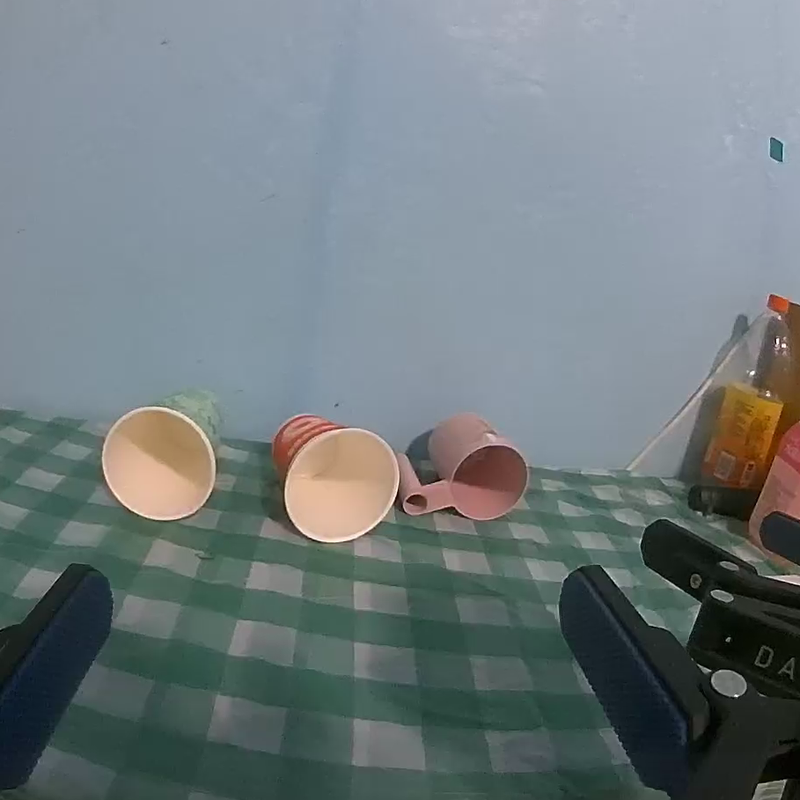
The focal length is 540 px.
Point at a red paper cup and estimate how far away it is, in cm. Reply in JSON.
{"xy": [339, 480], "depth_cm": 42.9}
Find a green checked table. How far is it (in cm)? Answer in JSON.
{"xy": [302, 660], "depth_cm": 27.9}
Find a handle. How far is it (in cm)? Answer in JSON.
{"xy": [415, 487], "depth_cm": 46.2}
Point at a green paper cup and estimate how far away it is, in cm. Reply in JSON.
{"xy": [161, 460], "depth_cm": 41.5}
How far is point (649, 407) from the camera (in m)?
0.583
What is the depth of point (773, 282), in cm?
53.5
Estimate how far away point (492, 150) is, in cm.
47.1
